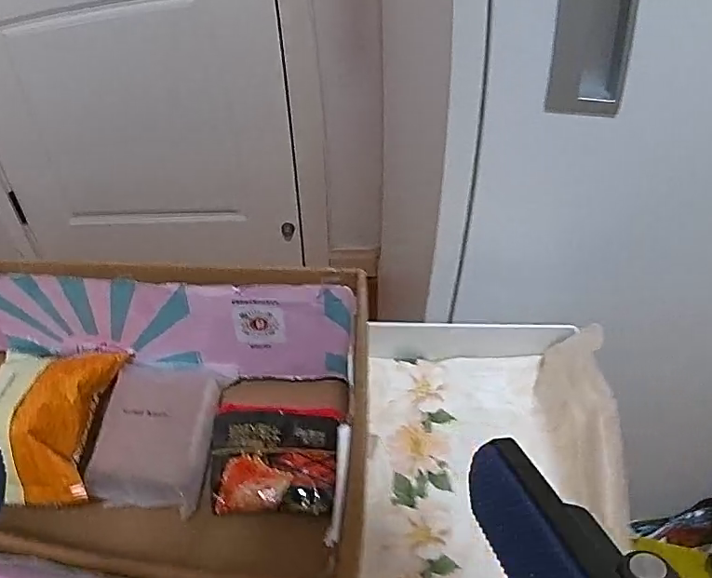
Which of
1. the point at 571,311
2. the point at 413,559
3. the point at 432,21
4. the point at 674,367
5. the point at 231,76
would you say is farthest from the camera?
the point at 231,76

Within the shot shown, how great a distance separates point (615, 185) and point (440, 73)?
0.124 m

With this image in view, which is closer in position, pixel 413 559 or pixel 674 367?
pixel 413 559

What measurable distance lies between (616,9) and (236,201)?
114.7 cm

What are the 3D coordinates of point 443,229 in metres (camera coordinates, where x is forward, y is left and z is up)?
(0.346, -0.054, 0.036)

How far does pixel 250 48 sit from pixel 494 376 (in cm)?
88.9

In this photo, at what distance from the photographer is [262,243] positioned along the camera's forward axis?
1.405 metres

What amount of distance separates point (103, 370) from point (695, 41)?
39.5 cm

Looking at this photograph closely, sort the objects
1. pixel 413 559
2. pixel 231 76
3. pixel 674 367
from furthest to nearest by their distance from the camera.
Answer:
pixel 231 76 > pixel 674 367 > pixel 413 559

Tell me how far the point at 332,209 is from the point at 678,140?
107.3 centimetres

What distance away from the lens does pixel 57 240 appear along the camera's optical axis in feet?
4.587

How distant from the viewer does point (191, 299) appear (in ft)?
1.009

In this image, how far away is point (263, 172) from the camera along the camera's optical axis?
125.0 centimetres

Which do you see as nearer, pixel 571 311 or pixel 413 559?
pixel 413 559

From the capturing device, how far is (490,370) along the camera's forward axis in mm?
372

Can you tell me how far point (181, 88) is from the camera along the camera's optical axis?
1.086 metres

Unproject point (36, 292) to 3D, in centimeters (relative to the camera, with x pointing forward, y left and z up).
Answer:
(31.5, 19.6, -0.3)

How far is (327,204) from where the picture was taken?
131.2 centimetres

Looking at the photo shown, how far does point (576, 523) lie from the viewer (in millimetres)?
82

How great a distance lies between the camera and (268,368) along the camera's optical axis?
34.9cm

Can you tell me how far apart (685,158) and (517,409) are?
190 millimetres

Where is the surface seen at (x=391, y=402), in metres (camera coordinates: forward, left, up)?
(0.362, -0.024, -0.072)

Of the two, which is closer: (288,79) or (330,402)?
(330,402)
